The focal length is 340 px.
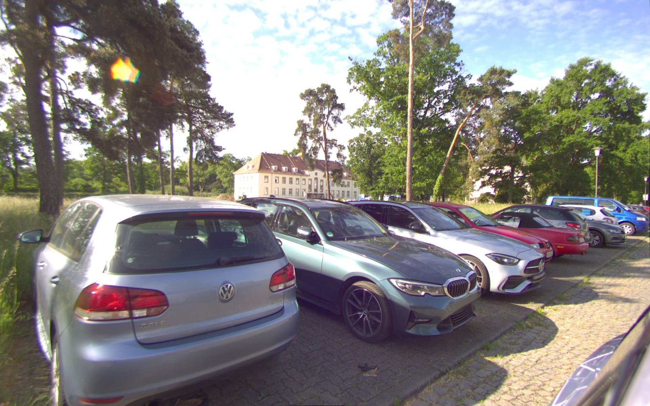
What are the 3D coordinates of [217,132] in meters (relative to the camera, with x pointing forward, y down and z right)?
(49.42, -9.46, -15.21)

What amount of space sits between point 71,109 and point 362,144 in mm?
72050

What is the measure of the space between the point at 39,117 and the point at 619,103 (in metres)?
75.6

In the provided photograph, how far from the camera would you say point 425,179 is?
50262mm

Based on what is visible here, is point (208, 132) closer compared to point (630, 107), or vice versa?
point (208, 132)

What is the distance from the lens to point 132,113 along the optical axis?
717 centimetres

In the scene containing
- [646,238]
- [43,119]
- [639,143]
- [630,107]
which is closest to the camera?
[43,119]

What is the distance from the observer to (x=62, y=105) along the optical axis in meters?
8.74

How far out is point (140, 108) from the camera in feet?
24.0

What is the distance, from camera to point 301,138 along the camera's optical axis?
5954cm

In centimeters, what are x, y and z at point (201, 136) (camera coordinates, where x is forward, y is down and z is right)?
(4776, -856, -1695)

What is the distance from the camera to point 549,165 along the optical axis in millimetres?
53884

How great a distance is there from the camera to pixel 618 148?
55273 millimetres

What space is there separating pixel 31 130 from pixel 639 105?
75408 mm

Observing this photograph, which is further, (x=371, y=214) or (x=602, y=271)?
(x=602, y=271)

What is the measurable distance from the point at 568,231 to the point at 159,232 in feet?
31.7

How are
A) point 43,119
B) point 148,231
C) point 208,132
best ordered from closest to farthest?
point 148,231, point 43,119, point 208,132

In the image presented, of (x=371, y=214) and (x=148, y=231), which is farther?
(x=371, y=214)

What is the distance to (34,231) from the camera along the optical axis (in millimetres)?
3521

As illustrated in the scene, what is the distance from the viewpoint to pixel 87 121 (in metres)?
10.0

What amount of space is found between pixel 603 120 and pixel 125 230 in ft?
235

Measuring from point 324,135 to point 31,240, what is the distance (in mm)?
58058

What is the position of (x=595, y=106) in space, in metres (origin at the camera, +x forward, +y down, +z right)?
(56.31, -14.90, 46.03)
